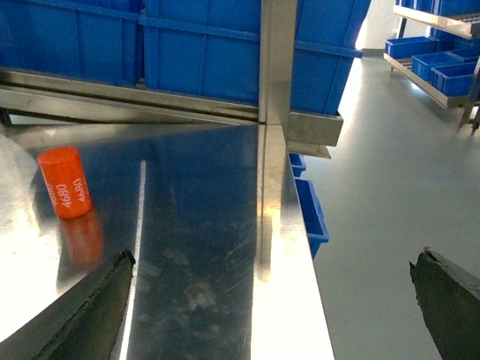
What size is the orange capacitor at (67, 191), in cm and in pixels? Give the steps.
Real size ~ 9.1 cm
Opposite edges: (56, 148), (74, 216)
Size in the image = sqrt((74 - 56)**2 + (216 - 148)**2) = 70 px
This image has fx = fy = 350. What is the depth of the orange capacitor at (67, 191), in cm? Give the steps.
Depth = focal length * real size / size in the image = 350 * 9.1 / 70 = 45.5 cm
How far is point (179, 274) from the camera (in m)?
0.374
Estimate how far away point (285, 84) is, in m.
0.695
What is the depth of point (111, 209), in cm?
47.8
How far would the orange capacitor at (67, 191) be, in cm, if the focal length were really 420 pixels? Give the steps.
Depth = focal length * real size / size in the image = 420 * 9.1 / 70 = 54.6 cm
